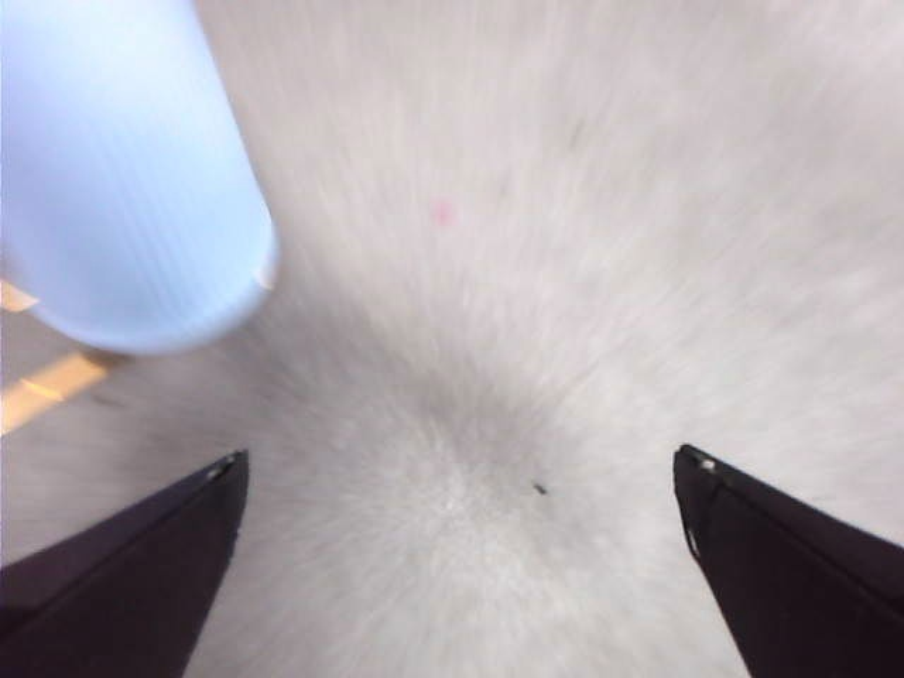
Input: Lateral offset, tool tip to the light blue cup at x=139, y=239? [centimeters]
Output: Left: 8.3 cm
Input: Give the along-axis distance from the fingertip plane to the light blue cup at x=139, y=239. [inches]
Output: 1.9 in
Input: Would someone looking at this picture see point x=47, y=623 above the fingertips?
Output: No
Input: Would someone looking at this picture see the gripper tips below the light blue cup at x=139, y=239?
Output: Yes
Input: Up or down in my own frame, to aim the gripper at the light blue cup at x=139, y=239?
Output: Up
